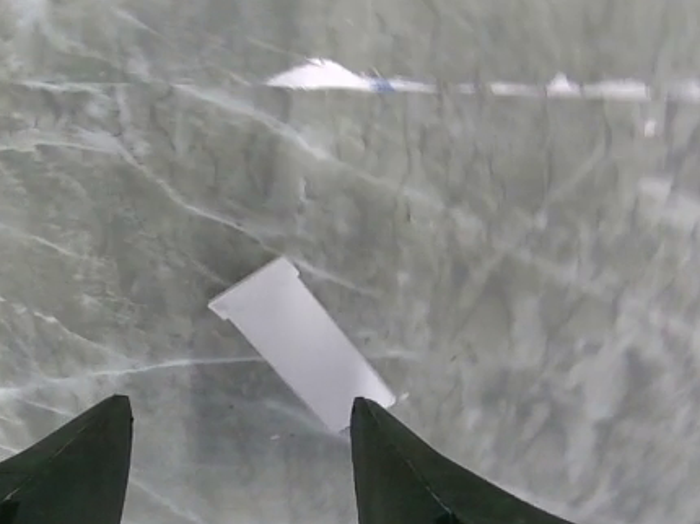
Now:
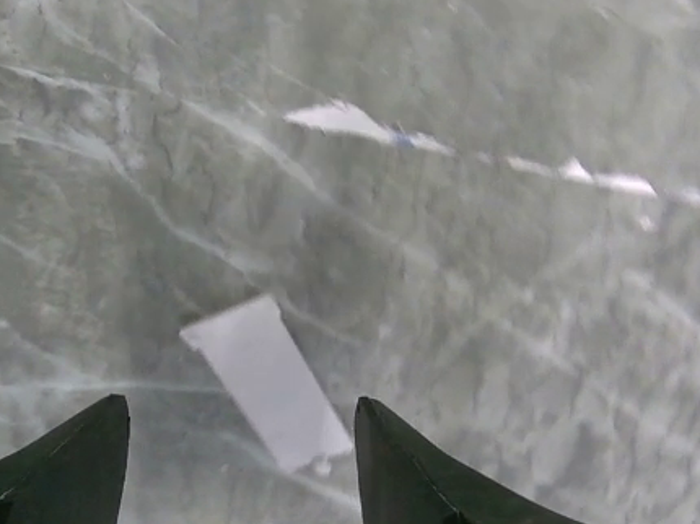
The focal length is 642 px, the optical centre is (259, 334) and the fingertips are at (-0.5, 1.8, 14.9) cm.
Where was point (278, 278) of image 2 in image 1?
[291, 239]
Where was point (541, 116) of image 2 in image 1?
[515, 37]
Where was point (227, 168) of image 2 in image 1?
[224, 141]
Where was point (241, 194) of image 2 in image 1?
[242, 163]
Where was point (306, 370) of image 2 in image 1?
[334, 327]
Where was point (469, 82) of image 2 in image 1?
[436, 17]
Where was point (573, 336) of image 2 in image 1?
[598, 256]
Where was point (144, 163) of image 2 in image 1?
[149, 149]
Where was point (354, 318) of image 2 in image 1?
[370, 269]
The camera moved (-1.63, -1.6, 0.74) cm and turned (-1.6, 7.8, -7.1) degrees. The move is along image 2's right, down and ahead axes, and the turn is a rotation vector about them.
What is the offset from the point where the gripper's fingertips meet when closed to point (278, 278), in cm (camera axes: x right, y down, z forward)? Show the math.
Same point in image 1: (291, 239)
Lens distortion: small
Without the rotation = (291, 239) rotated by (1.6, -7.8, 7.1) degrees = (216, 220)
Shift in x = 216 - 278 = -62 px
Pixels from centre = 216 - 259 = -43 px
Depth = (focal length × move right - pixels from centre × move ahead) / shift = (642 × (-1.63) - (-43) × 0.74) / (-62) = (-1046.46 - (-31.82)) / (-62) = -1014.64 / (-62) = 16.4 cm
Right of the camera = (x - centre x) × depth / focal length = (278 - 259) × 16.4 / 642 = 0.5 cm
Down from the camera = (y - centre y) × depth / focal length = (278 - 334) × 16.4 / 642 = -1.4 cm
Offset = (right, down, depth) - fingertips = (0.5, -1.4, 16.4) - (-0.5, 1.8, 14.9) = (1.0, -3.2, 1.5) cm
Between the fingers? no
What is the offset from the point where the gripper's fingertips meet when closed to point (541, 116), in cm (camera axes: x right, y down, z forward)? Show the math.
Same point in image 1: (515, 37)
Lens distortion: small
Without the rotation = (515, 37) rotated by (1.6, -7.8, 7.1) degrees = (455, 57)
Shift in x = 455 - 541 = -86 px
Pixels from centre = 455 - 259 = 196 px
Depth = (focal length × move right - pixels from centre × move ahead) / shift = (642 × (-1.63) - 196 × 0.74) / (-86) = (-1046.46 - 145.04) / (-86) = -1191.5 / (-86) = 13.9 cm
Right of the camera = (x - centre x) × depth / focal length = (541 - 259) × 13.9 / 642 = 6.1 cm
Down from the camera = (y - centre y) × depth / focal length = (116 - 334) × 13.9 / 642 = -4.7 cm
Offset = (right, down, depth) - fingertips = (6.1, -4.7, 13.9) - (-0.5, 1.8, 14.9) = (6.6, -6.5, -1.0) cm
Between the fingers? no
